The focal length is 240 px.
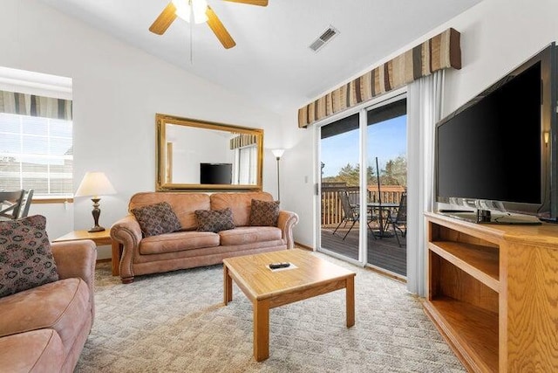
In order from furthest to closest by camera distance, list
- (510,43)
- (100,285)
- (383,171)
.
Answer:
(383,171)
(100,285)
(510,43)

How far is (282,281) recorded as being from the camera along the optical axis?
61.8 inches

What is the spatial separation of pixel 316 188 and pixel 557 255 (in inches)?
117

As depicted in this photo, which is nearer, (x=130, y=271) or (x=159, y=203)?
(x=130, y=271)

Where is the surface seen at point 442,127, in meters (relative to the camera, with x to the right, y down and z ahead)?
(1.27, -0.45, 1.87)

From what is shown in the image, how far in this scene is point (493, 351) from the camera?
1253 millimetres

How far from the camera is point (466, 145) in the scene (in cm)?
156

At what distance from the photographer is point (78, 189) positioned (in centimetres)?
286

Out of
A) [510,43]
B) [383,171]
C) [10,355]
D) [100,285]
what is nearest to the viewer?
[10,355]

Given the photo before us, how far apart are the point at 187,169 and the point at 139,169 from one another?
0.64m

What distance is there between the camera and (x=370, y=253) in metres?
3.32

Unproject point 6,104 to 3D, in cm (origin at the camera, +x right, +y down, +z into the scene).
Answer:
(-361, -109, 319)

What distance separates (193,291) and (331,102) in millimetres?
2816

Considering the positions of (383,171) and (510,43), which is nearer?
(510,43)

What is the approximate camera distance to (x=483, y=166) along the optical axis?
140cm

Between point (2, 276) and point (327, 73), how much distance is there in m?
3.36

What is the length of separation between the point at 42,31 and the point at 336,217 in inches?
189

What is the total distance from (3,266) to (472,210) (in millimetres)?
3042

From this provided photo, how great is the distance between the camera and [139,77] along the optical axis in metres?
3.44

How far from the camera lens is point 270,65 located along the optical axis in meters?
3.21

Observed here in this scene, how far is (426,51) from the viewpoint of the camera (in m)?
2.10

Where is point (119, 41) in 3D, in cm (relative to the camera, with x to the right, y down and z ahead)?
(-221, -200, 332)

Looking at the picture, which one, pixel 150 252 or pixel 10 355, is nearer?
pixel 10 355
